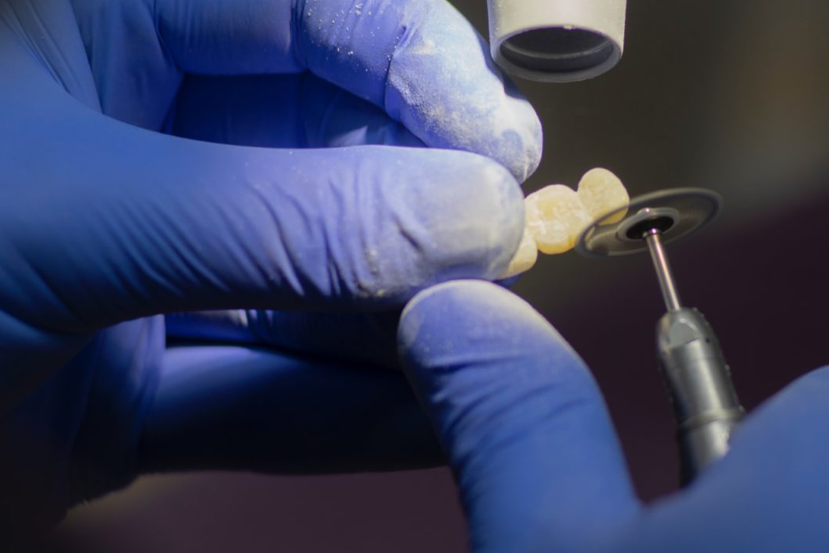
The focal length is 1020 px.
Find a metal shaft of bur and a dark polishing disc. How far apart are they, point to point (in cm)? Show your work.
Metal shaft of bur: pixel (662, 271), depth: about 14.2 cm
Dark polishing disc: pixel (648, 218), depth: about 14.3 cm
Difference in the image plane: about 0.8 cm
Depth difference = 14.3 - 14.2 = 0.1 cm
Straight-line distance = sqrt(difference in the image plane^2 + depth difference^2) = sqrt(0.8^2 + 0.1^2) = 0.8 cm
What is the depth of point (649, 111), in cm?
20.4
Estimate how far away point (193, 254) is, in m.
0.14
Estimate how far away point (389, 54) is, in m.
0.16
